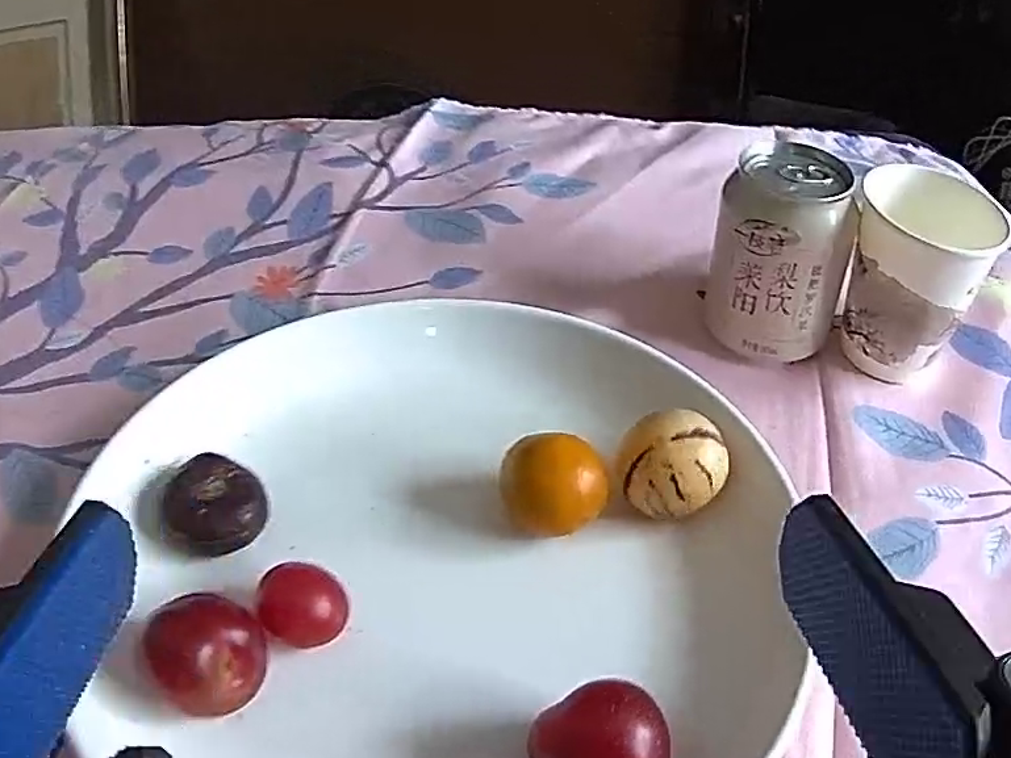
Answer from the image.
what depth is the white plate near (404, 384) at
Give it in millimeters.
344 mm.

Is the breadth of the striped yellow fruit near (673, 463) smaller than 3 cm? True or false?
False.

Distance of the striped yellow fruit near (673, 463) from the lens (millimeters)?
272 mm.

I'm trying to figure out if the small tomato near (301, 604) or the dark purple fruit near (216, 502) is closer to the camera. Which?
The small tomato.

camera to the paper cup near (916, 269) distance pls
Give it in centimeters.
30.5 cm.

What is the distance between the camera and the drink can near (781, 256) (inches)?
13.0 in.

